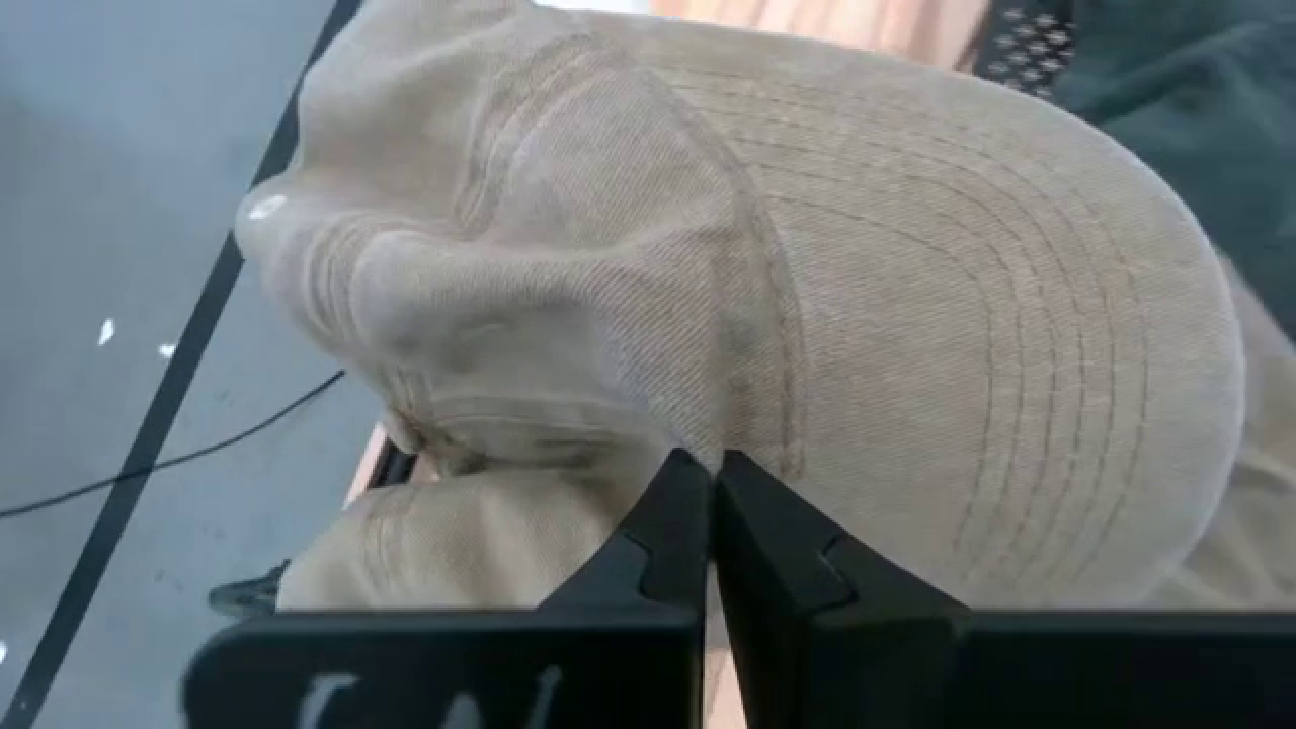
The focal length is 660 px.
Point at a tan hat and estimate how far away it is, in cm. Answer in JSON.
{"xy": [644, 233], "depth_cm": 10.7}
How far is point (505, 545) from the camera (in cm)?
12.7
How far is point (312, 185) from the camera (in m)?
0.131
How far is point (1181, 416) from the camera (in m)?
0.133
